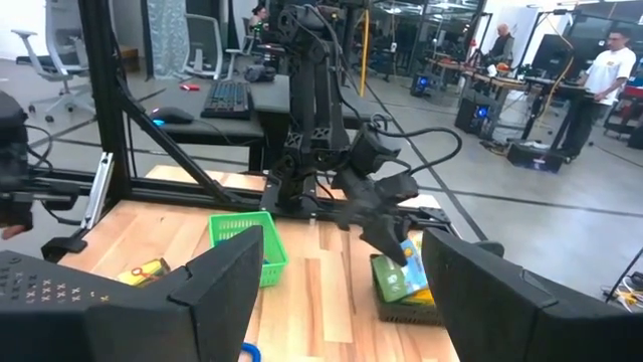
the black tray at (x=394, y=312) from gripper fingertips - 0.44 m
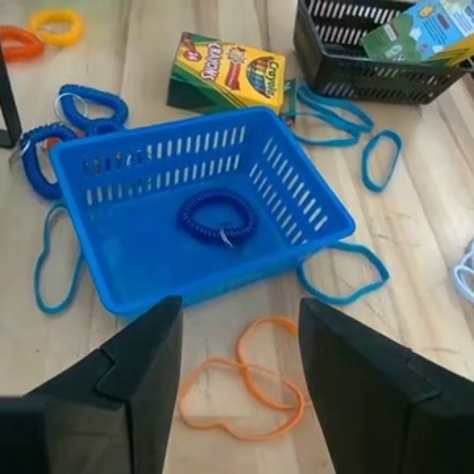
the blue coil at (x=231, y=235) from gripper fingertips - 0.19 m
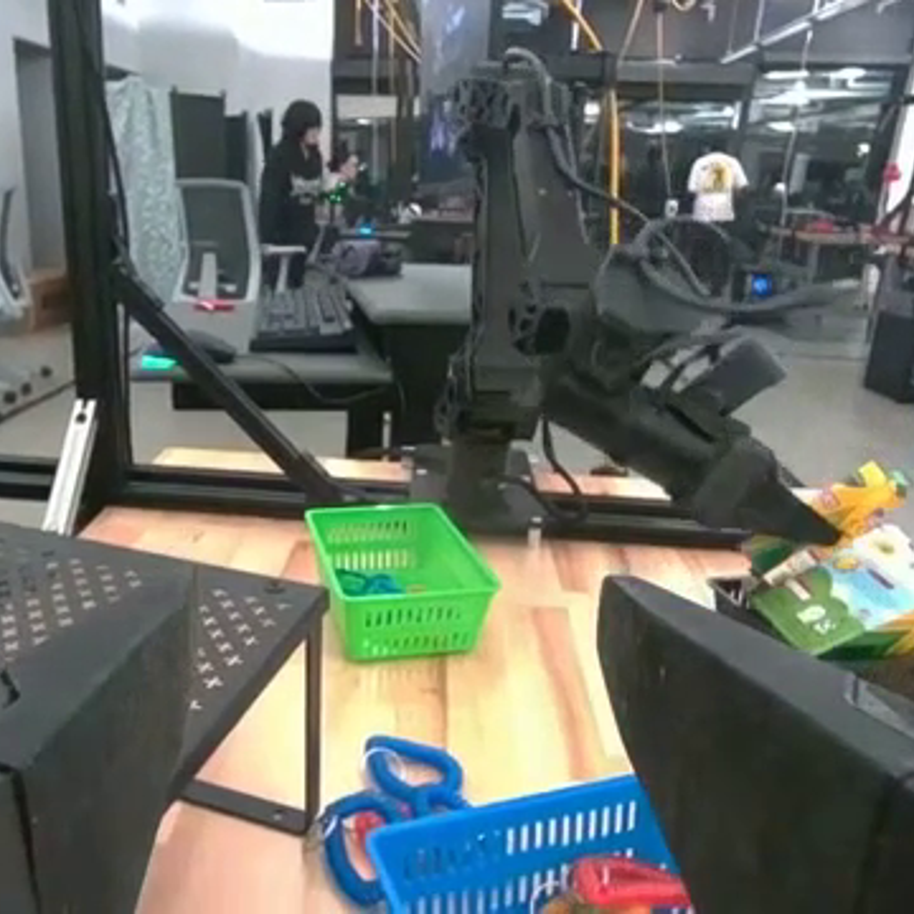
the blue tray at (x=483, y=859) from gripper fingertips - 0.30 m
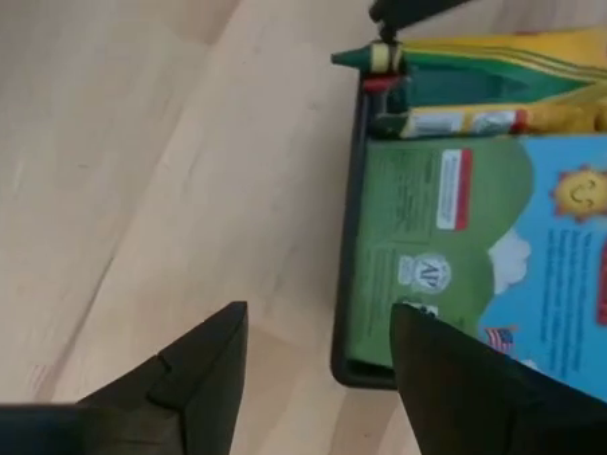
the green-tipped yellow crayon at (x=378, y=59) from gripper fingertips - 0.08 m
